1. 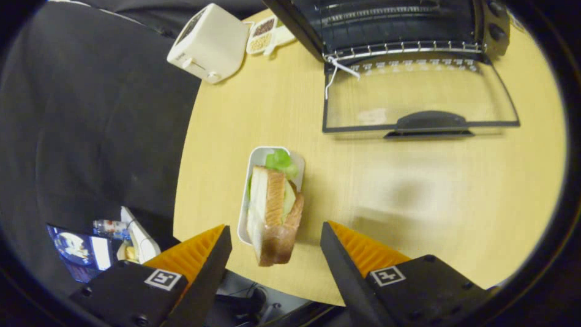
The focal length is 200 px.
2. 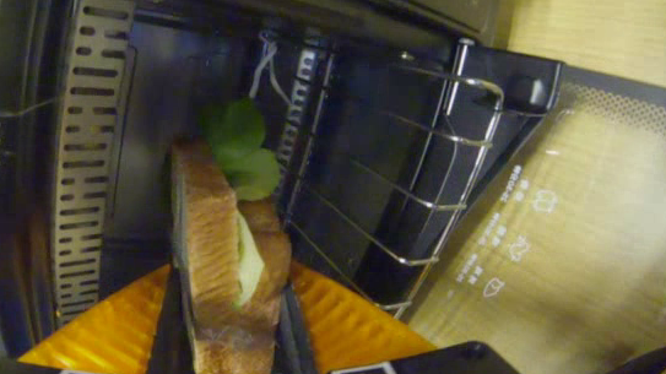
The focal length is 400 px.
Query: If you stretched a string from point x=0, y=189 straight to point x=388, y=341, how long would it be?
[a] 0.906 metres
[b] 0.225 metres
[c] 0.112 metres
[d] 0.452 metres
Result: [c]
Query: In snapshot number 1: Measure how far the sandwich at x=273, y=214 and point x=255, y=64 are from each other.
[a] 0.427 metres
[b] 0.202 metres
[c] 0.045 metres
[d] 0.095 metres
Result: [a]
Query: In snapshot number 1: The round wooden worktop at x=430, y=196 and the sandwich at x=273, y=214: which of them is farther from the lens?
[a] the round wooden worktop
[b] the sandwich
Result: [a]
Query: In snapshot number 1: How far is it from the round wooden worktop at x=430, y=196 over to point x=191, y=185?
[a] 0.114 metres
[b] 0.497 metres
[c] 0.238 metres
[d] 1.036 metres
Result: [b]
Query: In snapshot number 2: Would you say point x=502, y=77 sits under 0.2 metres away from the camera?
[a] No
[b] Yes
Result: [b]
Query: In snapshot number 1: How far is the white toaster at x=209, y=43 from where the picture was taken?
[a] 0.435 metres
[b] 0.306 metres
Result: [b]
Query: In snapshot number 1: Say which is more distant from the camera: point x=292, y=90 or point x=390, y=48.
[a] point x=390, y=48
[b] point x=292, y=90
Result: [b]
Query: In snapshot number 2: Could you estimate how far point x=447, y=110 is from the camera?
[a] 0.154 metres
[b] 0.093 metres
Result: [a]
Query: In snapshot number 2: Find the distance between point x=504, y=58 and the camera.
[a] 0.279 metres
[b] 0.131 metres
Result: [b]
